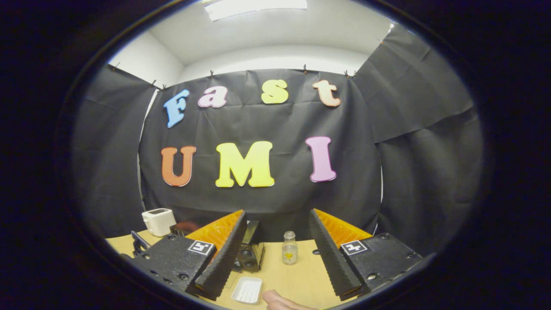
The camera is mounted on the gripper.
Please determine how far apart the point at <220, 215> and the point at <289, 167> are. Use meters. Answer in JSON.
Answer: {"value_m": 0.524}
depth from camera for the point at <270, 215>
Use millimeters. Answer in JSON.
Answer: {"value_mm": 733}
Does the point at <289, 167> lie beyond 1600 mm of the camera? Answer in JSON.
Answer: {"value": false}
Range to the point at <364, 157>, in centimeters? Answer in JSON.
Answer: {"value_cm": 76.9}
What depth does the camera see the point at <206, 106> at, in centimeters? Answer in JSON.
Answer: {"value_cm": 84.8}
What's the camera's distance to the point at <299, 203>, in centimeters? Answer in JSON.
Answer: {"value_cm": 75.2}
